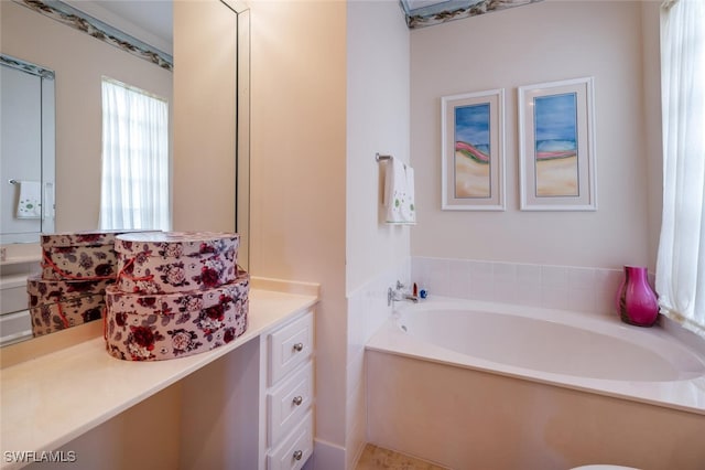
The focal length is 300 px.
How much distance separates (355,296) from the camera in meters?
1.38

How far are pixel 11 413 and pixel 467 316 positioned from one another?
2102 mm

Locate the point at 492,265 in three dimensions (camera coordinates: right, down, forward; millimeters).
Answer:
(1020, 220, 2193)

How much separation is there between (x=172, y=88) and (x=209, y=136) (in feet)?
0.88

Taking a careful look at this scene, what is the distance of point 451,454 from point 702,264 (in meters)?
1.34

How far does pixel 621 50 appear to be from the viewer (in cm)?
186

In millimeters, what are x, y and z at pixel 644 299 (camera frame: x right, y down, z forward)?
(1667, 367, 1722)

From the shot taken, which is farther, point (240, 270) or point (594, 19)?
point (594, 19)

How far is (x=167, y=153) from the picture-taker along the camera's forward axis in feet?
3.53

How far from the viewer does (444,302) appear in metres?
2.20

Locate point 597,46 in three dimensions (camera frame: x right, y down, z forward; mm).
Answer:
(1553, -1190, 1914)

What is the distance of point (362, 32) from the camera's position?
1.44m

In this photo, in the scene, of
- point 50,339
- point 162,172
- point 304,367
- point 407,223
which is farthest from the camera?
point 407,223

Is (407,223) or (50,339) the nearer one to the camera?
(50,339)

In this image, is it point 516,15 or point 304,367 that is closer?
point 304,367

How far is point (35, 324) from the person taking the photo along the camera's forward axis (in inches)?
30.2

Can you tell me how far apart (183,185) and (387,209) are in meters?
1.01

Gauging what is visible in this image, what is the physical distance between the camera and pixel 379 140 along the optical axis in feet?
5.64

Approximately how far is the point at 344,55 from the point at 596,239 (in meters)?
1.90

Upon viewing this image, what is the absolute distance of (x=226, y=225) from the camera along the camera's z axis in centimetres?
140

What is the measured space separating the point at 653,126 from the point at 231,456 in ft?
8.72

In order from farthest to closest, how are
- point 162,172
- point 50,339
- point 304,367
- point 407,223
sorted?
point 407,223 → point 304,367 → point 162,172 → point 50,339

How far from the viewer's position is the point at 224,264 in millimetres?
896
